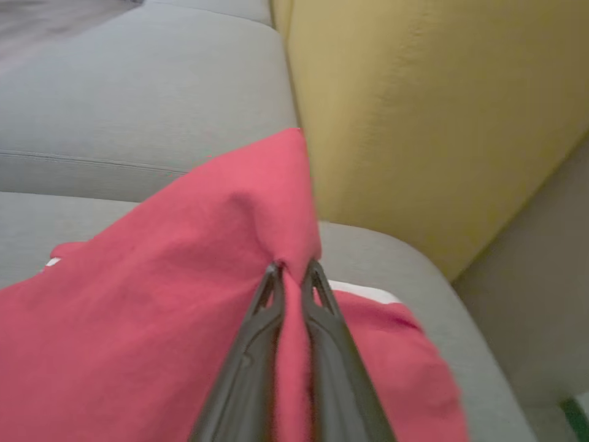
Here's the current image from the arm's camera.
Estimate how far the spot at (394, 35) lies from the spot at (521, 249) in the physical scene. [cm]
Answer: That's roughly 36.4 centimeters.
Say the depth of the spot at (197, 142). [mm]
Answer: Maybe 437 millimeters.
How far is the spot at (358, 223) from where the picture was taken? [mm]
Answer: Around 443 millimeters.
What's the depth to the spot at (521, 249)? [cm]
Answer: That's 46.0 centimeters.
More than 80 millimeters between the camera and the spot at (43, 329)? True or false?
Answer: True
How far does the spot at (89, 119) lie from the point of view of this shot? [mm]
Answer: Around 427 millimeters.
